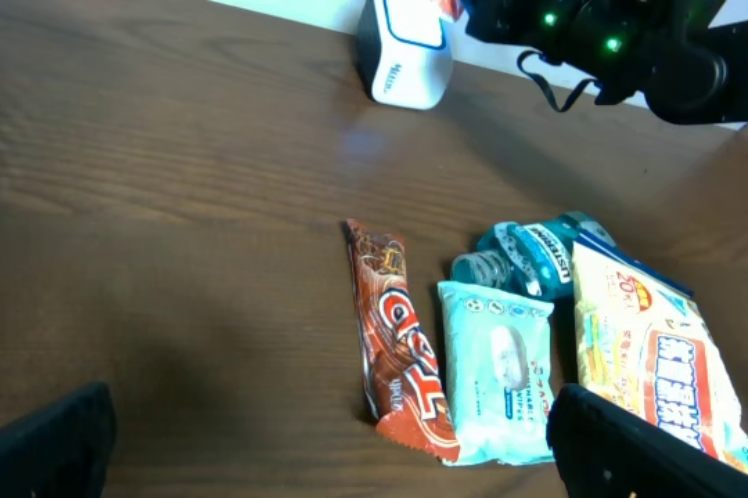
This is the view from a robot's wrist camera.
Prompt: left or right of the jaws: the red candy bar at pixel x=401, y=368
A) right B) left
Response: A

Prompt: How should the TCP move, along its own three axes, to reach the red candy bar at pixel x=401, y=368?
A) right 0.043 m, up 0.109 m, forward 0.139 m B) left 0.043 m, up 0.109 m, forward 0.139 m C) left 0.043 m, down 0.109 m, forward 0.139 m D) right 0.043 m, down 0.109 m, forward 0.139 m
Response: D

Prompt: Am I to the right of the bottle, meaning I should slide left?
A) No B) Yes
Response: A

